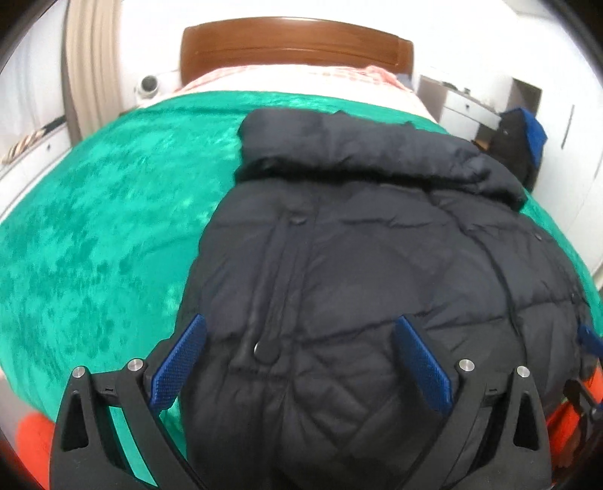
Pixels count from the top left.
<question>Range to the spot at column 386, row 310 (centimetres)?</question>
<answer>12.5 cm</answer>
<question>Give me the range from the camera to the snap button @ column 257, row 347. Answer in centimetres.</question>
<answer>11.2 cm</answer>
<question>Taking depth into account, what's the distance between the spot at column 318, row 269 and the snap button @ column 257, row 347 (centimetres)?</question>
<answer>6.4 cm</answer>
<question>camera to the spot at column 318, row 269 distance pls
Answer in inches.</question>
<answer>5.9 in</answer>
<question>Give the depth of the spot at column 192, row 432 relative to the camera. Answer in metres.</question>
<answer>0.079 m</answer>
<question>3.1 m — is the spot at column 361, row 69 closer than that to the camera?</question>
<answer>yes</answer>
